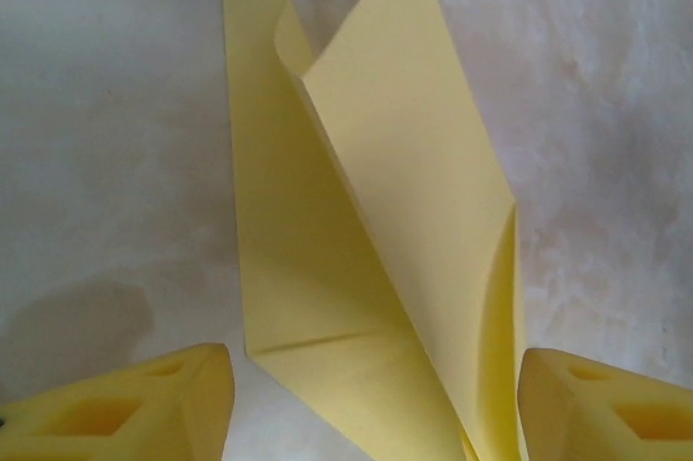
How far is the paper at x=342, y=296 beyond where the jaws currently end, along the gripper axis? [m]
Around 0.041 m to go.

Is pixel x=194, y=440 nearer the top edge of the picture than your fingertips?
No.

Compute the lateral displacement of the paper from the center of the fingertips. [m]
Something like 0.009 m left.

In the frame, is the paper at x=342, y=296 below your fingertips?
No.

